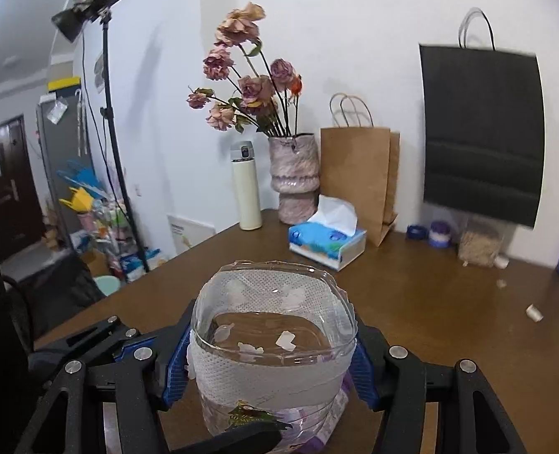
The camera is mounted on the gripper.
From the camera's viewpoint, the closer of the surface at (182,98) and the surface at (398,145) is the surface at (398,145).
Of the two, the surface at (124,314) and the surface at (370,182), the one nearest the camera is the surface at (124,314).
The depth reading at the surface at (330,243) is 0.471 meters.
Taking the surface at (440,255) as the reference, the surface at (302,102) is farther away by 0.160 meters.
